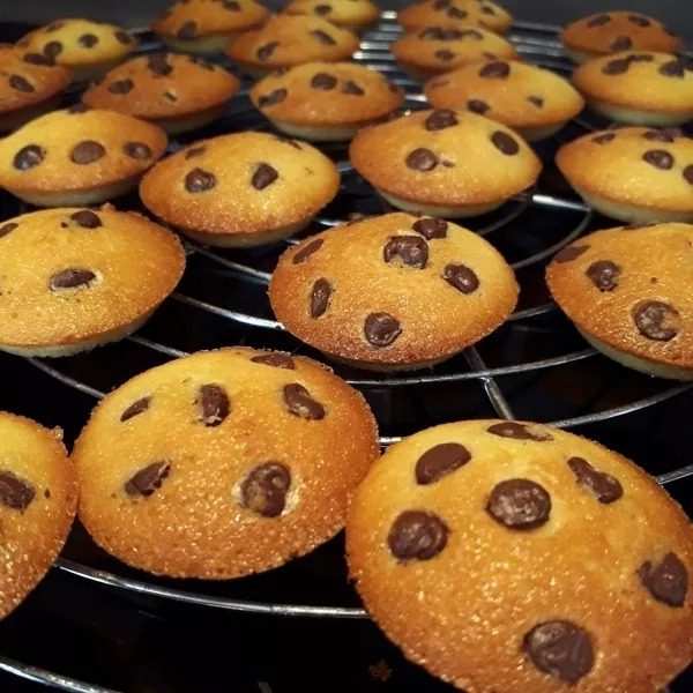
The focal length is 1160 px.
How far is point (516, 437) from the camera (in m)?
0.246
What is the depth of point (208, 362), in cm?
27.1
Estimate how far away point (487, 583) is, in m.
0.223
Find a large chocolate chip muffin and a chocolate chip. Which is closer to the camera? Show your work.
Large chocolate chip muffin: at (222, 463), depth: about 24.4 cm
Chocolate chip: at (560, 649), depth: about 21.6 cm
Depths: 21.6 < 24.4
Answer: chocolate chip
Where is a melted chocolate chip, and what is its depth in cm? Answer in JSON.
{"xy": [417, 536], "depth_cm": 23.1}
